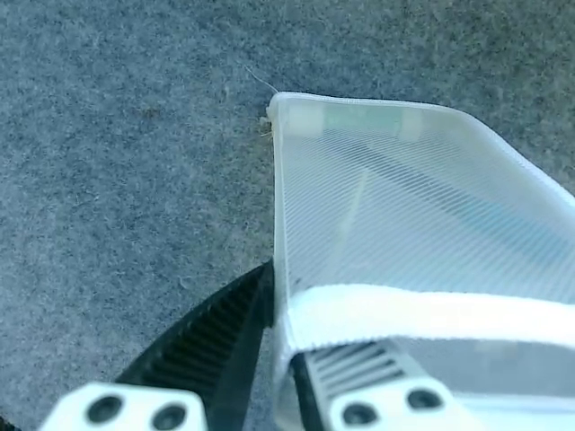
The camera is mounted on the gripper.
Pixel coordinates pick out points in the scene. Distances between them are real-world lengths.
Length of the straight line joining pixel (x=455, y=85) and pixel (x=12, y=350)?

Approx. 345 millimeters

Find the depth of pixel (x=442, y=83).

Approx. 274 millimeters

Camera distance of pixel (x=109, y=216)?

Approx. 270 millimeters

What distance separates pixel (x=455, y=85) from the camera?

Approx. 274 millimeters

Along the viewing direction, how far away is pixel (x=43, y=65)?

Approx. 266 millimeters

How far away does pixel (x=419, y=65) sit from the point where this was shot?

Approx. 273 millimeters

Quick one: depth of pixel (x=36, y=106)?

Approx. 266 millimeters

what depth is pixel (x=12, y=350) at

Approx. 270 millimeters

